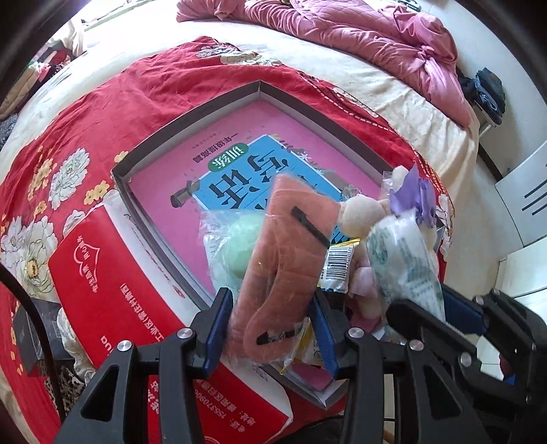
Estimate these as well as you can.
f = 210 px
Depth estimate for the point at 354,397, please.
Approx. 4.7 cm.
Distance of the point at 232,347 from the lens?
Approx. 8.9 cm.
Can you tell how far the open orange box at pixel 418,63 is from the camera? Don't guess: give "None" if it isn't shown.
None
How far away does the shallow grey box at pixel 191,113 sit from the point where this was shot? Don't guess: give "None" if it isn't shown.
Approx. 20.1 cm.
